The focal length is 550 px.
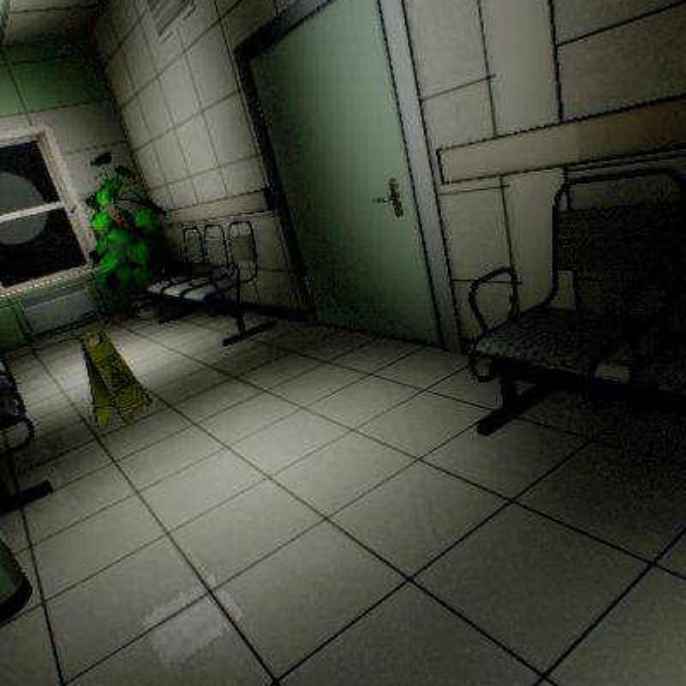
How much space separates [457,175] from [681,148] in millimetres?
1093

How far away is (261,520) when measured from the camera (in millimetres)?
2214

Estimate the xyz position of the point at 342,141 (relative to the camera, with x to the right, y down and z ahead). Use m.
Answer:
(0.00, -1.27, 3.59)

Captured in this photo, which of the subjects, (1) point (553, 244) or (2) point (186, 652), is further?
(1) point (553, 244)

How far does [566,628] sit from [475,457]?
0.91 metres

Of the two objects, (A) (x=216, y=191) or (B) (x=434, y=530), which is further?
(A) (x=216, y=191)

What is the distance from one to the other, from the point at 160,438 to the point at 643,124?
9.42 ft

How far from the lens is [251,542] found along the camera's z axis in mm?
2088

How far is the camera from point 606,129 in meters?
2.19

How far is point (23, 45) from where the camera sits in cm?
641

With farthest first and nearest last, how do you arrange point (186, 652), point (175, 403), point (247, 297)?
point (247, 297) > point (175, 403) > point (186, 652)

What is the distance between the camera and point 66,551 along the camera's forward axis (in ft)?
7.69

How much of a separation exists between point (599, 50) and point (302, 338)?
2.91 m

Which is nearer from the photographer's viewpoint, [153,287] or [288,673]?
[288,673]

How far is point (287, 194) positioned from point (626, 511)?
341 centimetres

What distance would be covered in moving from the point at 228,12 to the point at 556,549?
4200 millimetres

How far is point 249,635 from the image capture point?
1.65 m

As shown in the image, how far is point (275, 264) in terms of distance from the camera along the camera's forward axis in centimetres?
506

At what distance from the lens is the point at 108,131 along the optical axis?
23.0 feet

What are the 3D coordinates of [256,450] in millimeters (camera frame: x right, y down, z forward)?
(-449, 565, 2822)

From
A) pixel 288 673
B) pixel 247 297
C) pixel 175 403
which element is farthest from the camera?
pixel 247 297

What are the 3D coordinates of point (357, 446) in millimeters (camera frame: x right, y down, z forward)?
(70, 504, 2603)

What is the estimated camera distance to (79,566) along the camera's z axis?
7.26 ft
